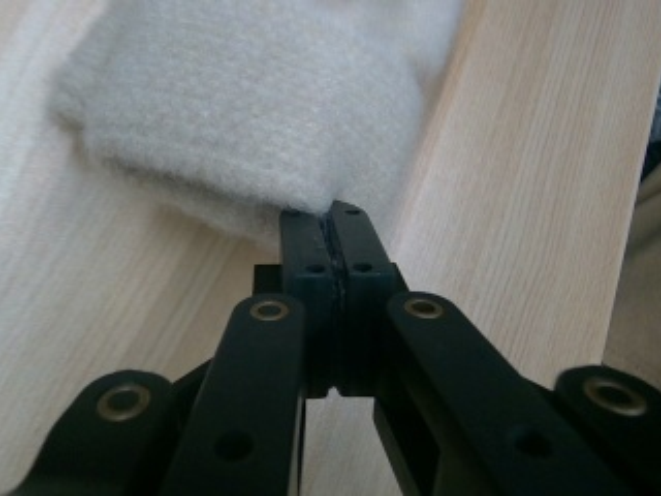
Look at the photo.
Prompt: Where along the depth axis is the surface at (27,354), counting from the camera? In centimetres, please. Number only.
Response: 10.6

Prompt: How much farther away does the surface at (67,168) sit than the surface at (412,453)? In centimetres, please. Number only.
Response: 4.4

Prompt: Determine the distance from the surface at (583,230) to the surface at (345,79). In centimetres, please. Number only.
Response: 10.9

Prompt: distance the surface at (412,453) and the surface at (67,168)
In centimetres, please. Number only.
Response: 10.9

